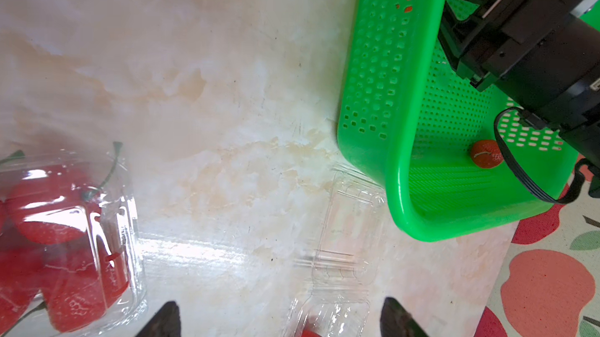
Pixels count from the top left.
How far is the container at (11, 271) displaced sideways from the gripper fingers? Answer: From here, 125 mm to the left.
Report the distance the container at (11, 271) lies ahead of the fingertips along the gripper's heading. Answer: Approximately 33 mm.
